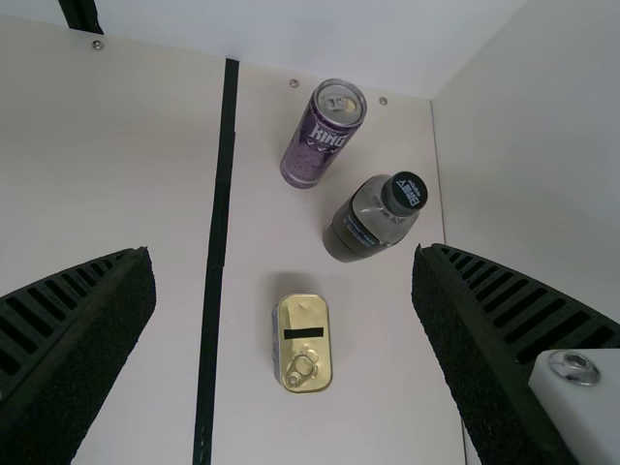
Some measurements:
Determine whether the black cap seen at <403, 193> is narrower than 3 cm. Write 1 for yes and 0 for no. 0
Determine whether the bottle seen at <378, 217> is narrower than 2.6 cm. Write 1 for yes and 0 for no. 0
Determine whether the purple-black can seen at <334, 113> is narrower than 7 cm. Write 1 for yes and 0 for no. 1
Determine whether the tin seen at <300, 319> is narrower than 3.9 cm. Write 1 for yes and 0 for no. 0
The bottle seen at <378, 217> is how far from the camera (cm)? about 36.7 cm
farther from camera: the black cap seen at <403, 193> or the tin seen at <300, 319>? the tin
